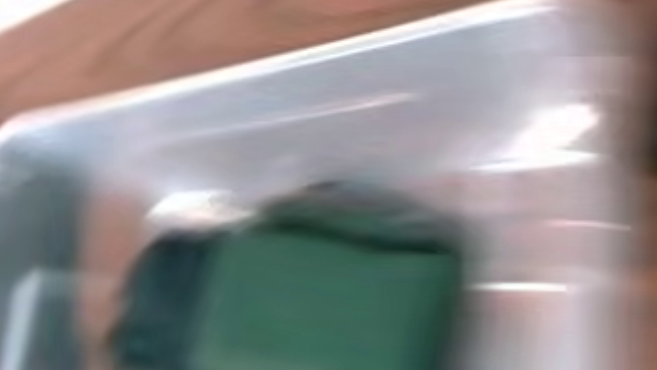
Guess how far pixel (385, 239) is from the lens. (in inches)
About 14.1 in.
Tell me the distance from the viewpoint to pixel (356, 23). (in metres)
That's 0.460 m.
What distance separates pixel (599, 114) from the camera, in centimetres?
33.8 cm.
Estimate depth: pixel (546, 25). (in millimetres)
I'd estimate 233 mm.
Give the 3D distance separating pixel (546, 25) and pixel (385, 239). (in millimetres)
Best guess: 159 mm.
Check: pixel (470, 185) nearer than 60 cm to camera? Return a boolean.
true
